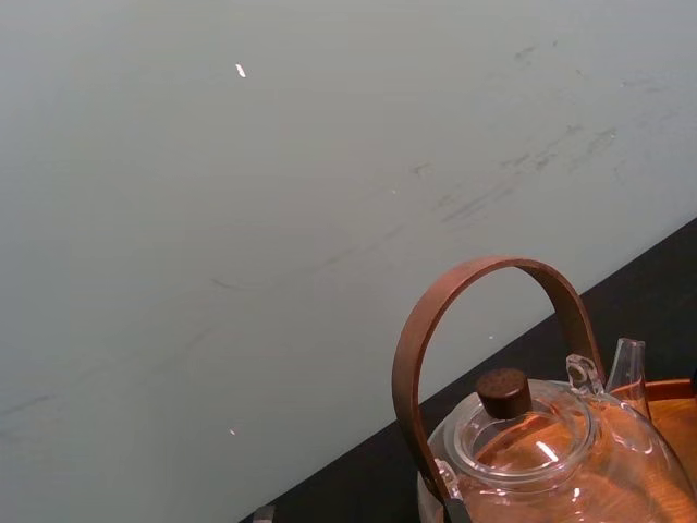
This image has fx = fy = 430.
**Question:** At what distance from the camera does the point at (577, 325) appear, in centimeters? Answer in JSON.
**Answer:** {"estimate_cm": 22.2}

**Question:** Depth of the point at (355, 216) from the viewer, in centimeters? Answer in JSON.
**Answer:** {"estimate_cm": 41.4}

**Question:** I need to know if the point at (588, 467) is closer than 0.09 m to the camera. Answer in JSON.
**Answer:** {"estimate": false}

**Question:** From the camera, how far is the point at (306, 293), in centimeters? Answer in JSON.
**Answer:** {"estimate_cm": 41.6}

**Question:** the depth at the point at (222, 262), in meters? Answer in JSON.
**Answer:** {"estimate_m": 0.391}

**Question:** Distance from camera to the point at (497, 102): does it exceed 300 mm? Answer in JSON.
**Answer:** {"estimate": true}

